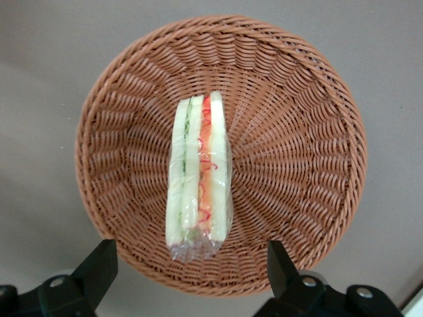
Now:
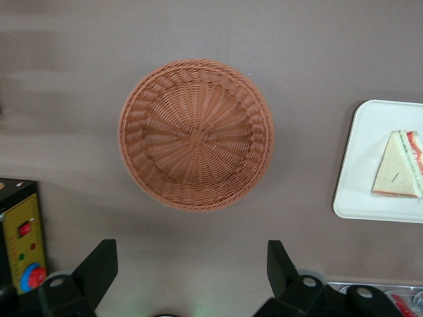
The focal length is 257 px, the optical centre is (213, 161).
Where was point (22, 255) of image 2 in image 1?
out of view
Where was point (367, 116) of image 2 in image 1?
out of view
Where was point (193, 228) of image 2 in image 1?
[145, 296]
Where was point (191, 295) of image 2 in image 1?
out of view
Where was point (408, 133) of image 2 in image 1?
out of view
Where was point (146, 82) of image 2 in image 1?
[177, 32]
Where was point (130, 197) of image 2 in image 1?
[67, 209]
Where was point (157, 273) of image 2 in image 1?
out of view
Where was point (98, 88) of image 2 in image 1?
[91, 12]
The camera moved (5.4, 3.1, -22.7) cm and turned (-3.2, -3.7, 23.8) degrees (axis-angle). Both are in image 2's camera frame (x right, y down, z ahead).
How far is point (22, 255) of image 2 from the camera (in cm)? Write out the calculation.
Same point in image 1: out of view, so can't triangulate
Depth by eye ≈ 53.1 cm
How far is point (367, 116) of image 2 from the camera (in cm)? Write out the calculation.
Same point in image 1: out of view, so can't triangulate
Depth by eye ≈ 52.2 cm
